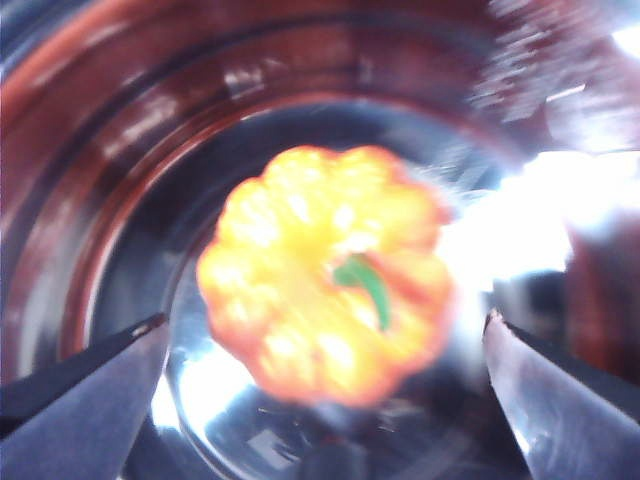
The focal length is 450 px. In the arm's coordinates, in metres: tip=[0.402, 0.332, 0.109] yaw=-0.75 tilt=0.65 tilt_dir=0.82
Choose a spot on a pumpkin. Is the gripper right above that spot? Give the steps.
Pumpkin: at (329, 273)
Spot straight below the gripper: (327, 325)
Gap right in the picture ~ 0.001 m
Gap up in the picture ~ 0.014 m
Picture right, in the arm's axes = (cos(yaw), sin(yaw)) = (cos(-0.75), sin(-0.75)) = (0.732, -0.682)
Picture up, in the arm's axes = (-sin(yaw), cos(yaw)) = (0.682, 0.732)
Move = gap right * picture right + gap up * picture up = 0.001 * (0.732, -0.682) + 0.014 * (0.682, 0.732) = (0.010, 0.010) m
Target = tip + move = (0.402, 0.332) + (0.010, 0.010) = (0.412, 0.342) m
Length of the move = sqrt(0.010**2 + 0.010**2) = 0.014 m
Lined up (within 0.02 m)? 0.014 < 0.02, so yes
